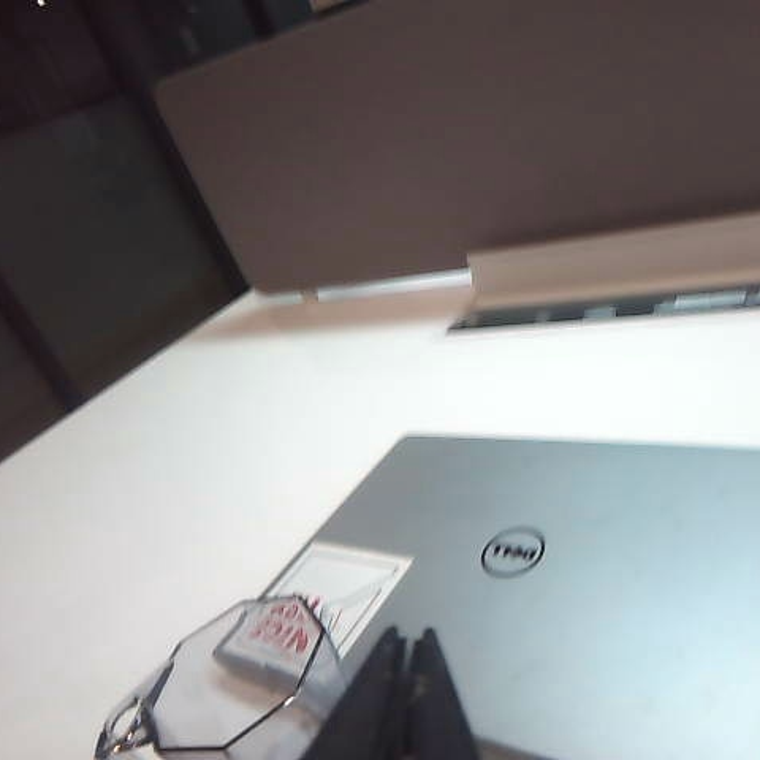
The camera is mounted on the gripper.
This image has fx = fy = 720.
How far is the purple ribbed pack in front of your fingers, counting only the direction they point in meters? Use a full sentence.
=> The camera can't see the purple ribbed pack from here.
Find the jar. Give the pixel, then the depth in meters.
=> I can't see the jar here.
